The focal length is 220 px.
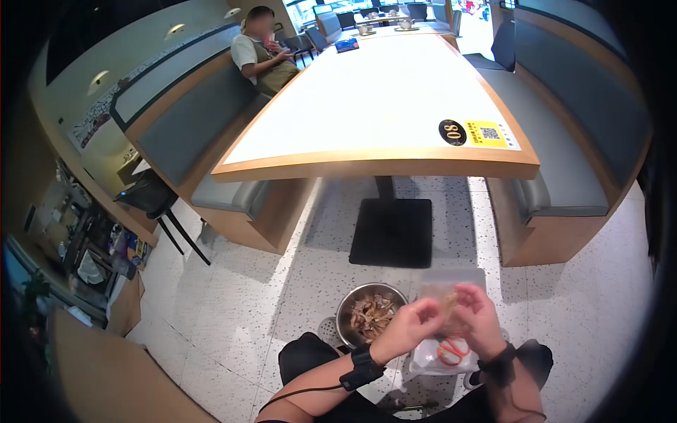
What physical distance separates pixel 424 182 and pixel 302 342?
1.010 meters

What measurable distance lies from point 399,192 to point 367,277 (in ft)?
1.623

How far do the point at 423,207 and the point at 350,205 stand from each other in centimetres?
39.8

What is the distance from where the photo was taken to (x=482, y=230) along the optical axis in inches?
33.54

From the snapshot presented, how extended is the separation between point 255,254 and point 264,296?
0.262m

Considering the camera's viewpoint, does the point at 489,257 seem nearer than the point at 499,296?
No

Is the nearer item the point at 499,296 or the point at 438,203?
the point at 499,296

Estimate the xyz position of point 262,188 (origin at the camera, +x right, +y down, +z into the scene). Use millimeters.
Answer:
(-295, -79, 881)

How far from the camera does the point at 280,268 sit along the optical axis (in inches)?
42.86

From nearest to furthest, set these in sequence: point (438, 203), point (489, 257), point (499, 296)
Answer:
point (499, 296)
point (489, 257)
point (438, 203)

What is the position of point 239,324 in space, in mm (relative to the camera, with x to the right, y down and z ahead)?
(-491, 618, 945)

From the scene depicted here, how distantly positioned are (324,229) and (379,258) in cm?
34.0

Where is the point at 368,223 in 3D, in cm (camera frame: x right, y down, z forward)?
(18.5, 8.2, 110.4)

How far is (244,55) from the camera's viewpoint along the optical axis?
35.86 inches

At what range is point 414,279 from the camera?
860 mm

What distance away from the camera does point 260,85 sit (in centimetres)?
113.0

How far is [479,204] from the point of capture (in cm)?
92.9

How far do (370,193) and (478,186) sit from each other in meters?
0.629

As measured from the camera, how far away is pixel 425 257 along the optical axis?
89.1 cm

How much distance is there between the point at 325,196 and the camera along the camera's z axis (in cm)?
128.8

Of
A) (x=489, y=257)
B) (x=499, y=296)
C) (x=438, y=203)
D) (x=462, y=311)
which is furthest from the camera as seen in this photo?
(x=438, y=203)

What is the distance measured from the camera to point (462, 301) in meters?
0.320
